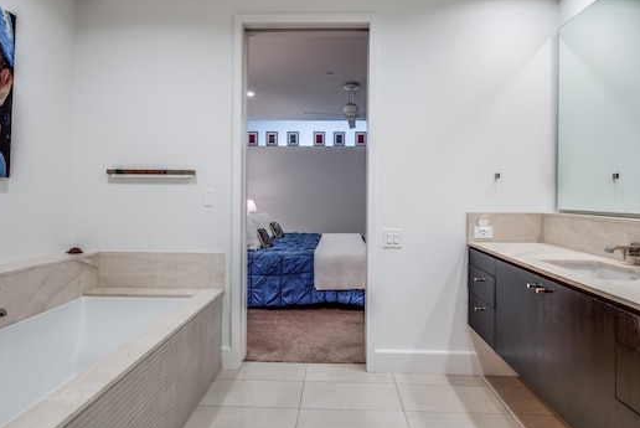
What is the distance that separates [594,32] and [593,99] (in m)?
0.39

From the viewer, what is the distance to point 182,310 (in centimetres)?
212

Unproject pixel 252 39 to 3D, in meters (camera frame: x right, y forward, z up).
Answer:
(-0.64, 3.56, 1.68)

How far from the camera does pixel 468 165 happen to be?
8.23ft

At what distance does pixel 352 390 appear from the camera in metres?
2.35

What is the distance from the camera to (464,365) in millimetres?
2552

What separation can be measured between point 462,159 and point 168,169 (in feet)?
6.55

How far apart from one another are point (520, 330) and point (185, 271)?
6.72 feet

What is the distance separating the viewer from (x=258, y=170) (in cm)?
721

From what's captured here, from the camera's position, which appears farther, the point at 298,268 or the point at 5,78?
the point at 298,268

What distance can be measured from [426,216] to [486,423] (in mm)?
1214

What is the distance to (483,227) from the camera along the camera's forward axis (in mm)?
2492

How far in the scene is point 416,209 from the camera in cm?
254

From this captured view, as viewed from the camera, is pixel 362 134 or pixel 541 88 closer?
pixel 541 88

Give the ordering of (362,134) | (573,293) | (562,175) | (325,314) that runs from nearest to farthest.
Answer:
(573,293) → (562,175) → (325,314) → (362,134)

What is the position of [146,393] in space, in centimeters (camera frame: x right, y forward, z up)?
(-70, 157, -72)

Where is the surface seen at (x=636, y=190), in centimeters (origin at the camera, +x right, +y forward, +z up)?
(161, 189, 12)

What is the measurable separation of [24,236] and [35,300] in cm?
39

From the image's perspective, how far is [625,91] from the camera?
1968mm

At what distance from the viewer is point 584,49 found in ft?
7.29

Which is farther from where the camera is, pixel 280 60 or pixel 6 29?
pixel 280 60

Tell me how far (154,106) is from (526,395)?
9.92 feet

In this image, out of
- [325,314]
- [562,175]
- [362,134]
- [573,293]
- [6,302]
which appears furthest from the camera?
[362,134]
